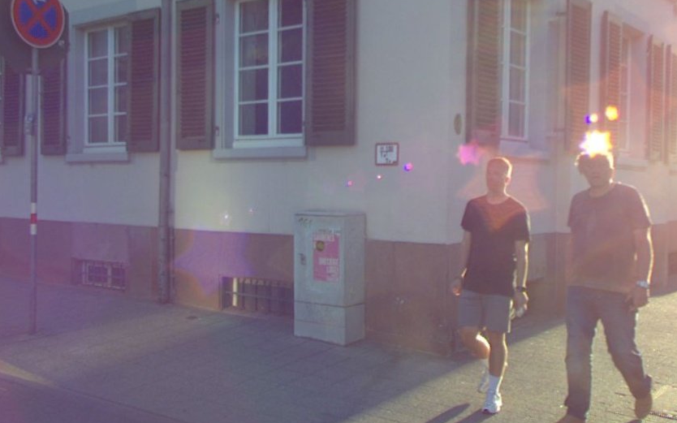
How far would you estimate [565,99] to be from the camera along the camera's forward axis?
894 centimetres

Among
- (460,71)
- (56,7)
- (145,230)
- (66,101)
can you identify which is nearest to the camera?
(460,71)

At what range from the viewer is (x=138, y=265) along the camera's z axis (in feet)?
31.0

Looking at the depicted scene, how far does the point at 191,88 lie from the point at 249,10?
3.68ft

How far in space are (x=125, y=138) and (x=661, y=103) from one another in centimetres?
724

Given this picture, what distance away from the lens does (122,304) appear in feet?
29.8

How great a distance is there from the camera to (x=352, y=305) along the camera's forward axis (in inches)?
287

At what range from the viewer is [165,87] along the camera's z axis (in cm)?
893

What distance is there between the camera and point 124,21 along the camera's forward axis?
9.79m

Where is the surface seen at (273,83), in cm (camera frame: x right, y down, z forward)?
(-73, -139, 896)

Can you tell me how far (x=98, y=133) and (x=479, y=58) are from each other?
18.3 ft

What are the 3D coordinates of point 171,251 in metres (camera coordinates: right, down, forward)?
(-1.90, 0.44, 9.07)

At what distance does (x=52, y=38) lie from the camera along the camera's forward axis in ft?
24.8

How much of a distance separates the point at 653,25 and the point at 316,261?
643 centimetres

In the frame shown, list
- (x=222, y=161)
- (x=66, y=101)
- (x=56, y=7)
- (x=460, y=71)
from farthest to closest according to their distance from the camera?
(x=66, y=101)
(x=222, y=161)
(x=56, y=7)
(x=460, y=71)

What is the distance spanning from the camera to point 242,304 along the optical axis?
28.4 feet

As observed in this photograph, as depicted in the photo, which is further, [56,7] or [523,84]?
[523,84]

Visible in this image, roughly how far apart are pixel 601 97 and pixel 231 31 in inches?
169

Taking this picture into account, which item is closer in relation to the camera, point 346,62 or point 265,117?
point 346,62

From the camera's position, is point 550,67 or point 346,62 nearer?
point 346,62

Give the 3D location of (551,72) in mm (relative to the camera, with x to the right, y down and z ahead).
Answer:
(2212, -1416, 8684)

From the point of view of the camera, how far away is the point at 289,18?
28.9 feet

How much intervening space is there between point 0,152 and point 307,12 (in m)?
5.60
